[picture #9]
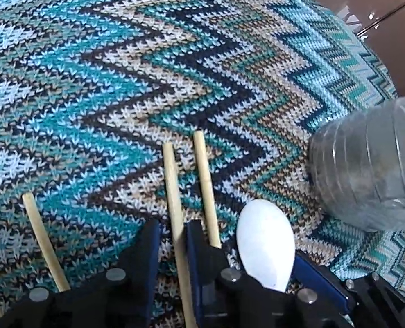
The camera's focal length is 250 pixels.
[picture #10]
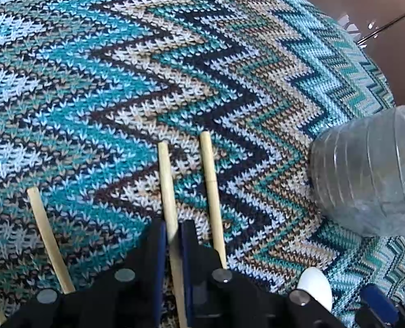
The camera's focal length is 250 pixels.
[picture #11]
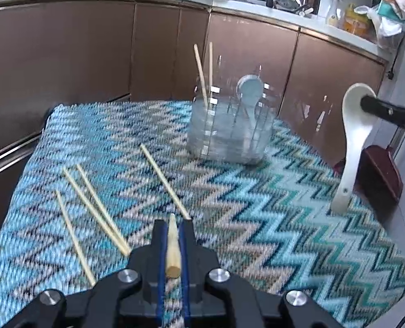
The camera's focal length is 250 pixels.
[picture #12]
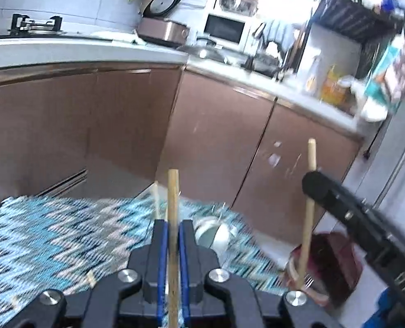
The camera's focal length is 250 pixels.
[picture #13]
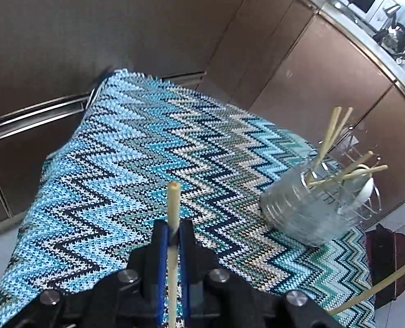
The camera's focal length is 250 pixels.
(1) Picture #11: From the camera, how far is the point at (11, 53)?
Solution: 35.2 centimetres
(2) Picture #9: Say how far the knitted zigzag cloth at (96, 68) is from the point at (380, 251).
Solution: 31.4 centimetres
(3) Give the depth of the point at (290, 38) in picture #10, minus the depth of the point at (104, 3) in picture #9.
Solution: 7.8 centimetres
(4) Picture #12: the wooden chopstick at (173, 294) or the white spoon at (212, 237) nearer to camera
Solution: the wooden chopstick
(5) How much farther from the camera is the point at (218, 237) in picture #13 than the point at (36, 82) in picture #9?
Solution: 20.9 centimetres
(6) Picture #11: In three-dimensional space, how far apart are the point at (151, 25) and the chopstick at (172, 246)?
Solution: 82.8 centimetres
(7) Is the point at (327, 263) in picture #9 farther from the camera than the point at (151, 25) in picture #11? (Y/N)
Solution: N
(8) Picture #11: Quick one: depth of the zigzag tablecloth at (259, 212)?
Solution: 36.0 centimetres
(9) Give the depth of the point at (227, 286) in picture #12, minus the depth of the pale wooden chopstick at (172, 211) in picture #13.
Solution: -4.7 centimetres
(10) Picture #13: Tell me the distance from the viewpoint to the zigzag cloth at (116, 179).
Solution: 30.0 centimetres
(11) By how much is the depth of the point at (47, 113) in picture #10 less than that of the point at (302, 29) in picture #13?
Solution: 83.4 centimetres
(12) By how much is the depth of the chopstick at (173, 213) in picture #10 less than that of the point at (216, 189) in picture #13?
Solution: 23.9 centimetres
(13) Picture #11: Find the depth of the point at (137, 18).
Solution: 66.7 centimetres
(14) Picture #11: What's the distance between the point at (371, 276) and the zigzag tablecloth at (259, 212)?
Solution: 20.7 centimetres
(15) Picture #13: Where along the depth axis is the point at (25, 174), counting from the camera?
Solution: 43.9 centimetres
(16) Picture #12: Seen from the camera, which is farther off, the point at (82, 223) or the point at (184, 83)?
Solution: the point at (184, 83)
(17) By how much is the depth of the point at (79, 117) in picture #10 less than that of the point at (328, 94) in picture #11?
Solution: 97.0 centimetres
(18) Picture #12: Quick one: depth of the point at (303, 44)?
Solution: 138.5 centimetres
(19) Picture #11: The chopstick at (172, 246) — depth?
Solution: 10.1 centimetres
